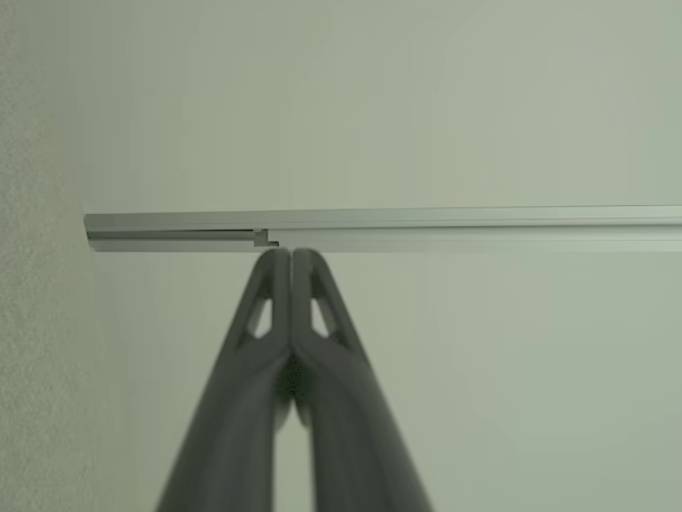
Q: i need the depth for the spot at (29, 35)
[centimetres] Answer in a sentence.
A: The distance from the camera to the spot at (29, 35) is 32 centimetres.
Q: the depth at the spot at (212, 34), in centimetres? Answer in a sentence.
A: The range from the camera to the spot at (212, 34) is 62 centimetres.
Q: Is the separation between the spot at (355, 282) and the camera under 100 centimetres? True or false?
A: true
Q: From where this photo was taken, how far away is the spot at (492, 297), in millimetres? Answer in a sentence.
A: In camera coordinates, the spot at (492, 297) has a depth of 838 millimetres.
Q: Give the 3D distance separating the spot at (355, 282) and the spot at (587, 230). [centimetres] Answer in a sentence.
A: From the spot at (355, 282) to the spot at (587, 230) it is 32 centimetres.
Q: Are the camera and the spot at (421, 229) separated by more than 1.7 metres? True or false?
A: false
